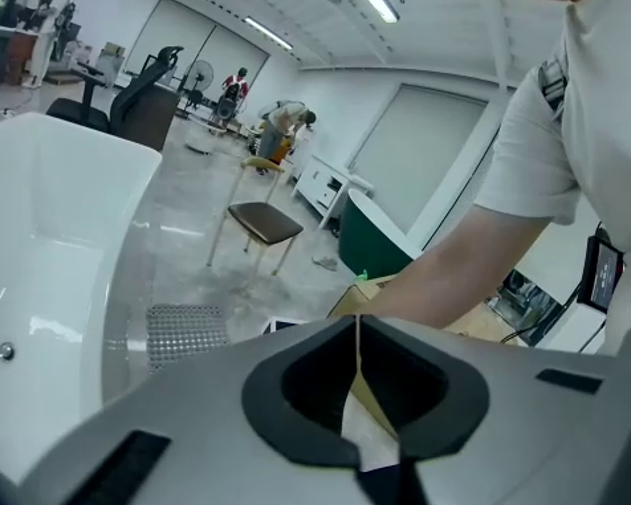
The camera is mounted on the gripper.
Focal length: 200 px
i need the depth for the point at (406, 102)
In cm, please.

The camera is 220.9 cm from the point at (406, 102).

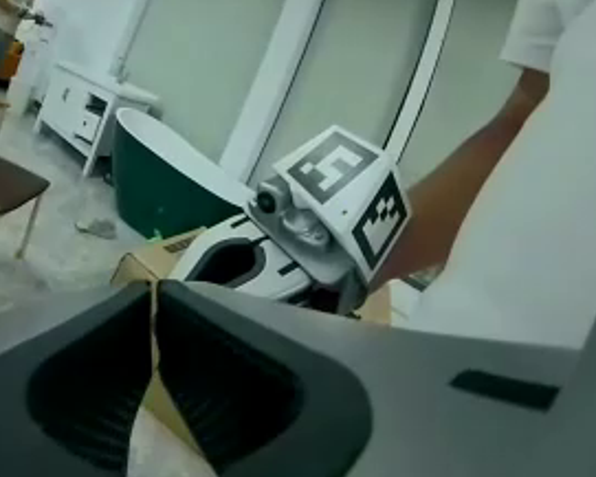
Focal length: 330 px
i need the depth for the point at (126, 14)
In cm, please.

The camera is 239.0 cm from the point at (126, 14).

